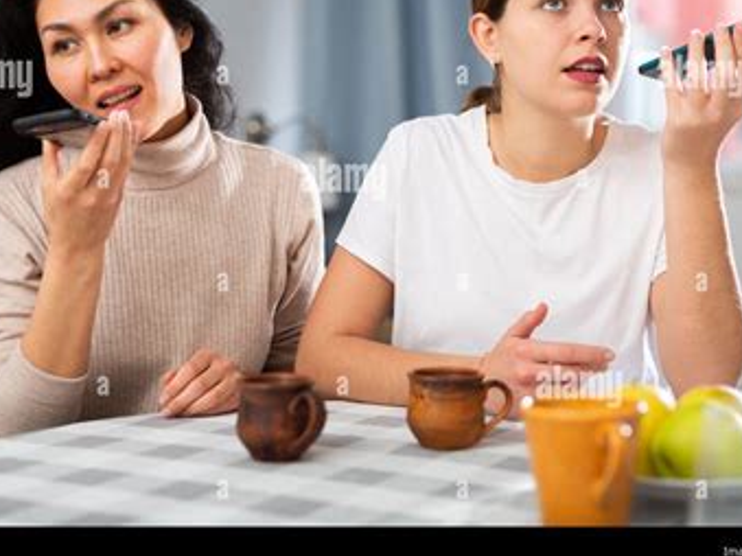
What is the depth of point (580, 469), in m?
0.763
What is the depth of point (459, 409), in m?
0.967
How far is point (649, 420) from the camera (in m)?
0.823
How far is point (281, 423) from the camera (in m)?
0.937
